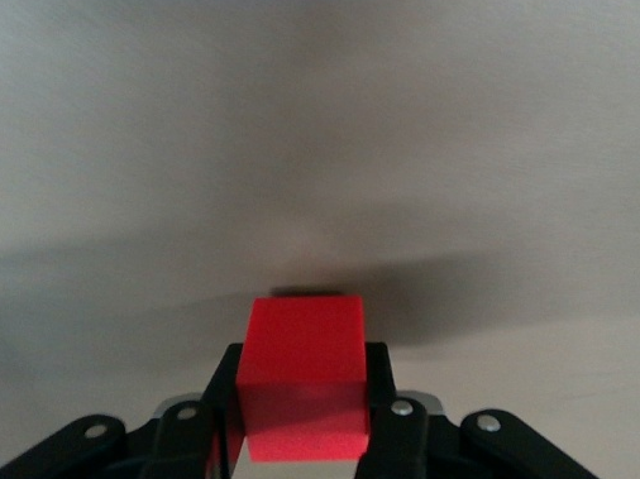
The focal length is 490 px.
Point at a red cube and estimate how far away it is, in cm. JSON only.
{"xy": [301, 370], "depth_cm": 13.3}
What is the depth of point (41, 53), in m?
0.124
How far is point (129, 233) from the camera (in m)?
0.148
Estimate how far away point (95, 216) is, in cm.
14.6
